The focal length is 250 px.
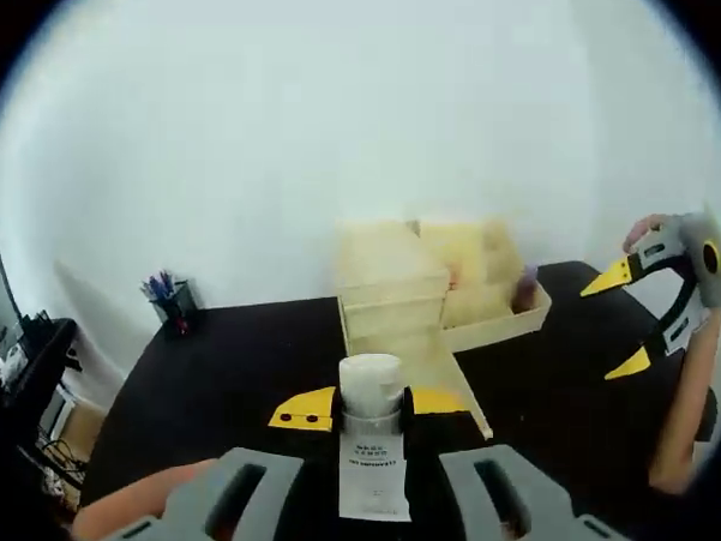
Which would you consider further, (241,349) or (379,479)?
(241,349)

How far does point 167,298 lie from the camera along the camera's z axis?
40.2cm

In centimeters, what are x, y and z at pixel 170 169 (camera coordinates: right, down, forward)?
(-37.8, -20.2, 37.3)

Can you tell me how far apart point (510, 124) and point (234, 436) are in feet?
2.341

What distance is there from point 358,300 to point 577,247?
0.701 metres

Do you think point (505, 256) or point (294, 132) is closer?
point (294, 132)

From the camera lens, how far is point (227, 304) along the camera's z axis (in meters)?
0.521

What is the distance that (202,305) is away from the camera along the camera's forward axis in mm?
517

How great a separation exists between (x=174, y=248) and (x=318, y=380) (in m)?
0.419

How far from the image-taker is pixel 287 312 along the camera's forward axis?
49.2 centimetres

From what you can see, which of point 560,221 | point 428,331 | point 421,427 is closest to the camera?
point 421,427

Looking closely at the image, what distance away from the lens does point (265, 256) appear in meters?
0.481

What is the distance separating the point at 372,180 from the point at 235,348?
388 mm

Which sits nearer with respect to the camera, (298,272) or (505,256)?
(505,256)

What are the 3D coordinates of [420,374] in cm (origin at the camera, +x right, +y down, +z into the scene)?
(8.2, 14.3, 32.1)

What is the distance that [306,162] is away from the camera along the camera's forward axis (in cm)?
41.0

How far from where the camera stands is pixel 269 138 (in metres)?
0.382

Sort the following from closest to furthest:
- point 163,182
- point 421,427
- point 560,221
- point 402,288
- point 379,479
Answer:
point 421,427 → point 379,479 → point 402,288 → point 163,182 → point 560,221

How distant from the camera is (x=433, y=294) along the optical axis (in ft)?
0.989

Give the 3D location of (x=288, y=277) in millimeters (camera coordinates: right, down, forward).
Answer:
(-148, 14, 507)

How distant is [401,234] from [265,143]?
287mm

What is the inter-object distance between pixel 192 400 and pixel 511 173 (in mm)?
724

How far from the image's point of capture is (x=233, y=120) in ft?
1.166
